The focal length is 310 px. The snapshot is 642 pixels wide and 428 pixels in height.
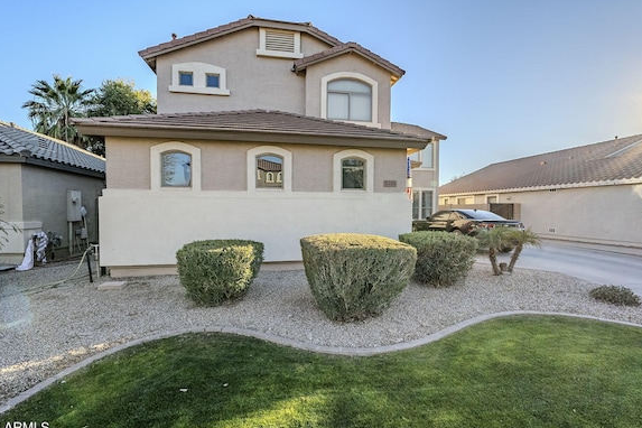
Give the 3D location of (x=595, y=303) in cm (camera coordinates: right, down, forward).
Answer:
(572, 184, 633)

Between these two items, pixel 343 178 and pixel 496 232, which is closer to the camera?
pixel 496 232

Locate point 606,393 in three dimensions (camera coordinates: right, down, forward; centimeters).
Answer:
(301, 188, 321)

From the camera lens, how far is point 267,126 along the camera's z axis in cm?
856

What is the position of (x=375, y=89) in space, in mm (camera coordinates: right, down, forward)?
(2155, -4858, 11870)

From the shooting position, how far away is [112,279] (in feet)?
27.3

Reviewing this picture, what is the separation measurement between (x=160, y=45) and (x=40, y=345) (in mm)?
10385

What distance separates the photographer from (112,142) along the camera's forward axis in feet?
26.6

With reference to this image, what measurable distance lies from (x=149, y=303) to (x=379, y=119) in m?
9.70

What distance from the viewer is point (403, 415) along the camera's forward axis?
2.91m

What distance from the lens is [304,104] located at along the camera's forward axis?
1196cm

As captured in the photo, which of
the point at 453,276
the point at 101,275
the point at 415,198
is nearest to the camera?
the point at 453,276

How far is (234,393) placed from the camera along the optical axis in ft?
10.8

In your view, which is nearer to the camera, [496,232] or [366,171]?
[496,232]

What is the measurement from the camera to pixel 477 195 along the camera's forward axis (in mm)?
24022

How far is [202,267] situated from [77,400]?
8.73ft

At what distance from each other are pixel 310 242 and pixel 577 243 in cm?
1707

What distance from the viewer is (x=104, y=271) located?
8857 mm

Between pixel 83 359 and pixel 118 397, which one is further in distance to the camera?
pixel 83 359

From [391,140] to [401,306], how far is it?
16.8 feet

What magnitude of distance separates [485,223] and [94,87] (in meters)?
30.5

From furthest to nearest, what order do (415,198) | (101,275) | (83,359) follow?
(415,198) → (101,275) → (83,359)

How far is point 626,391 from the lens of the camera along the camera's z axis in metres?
3.26
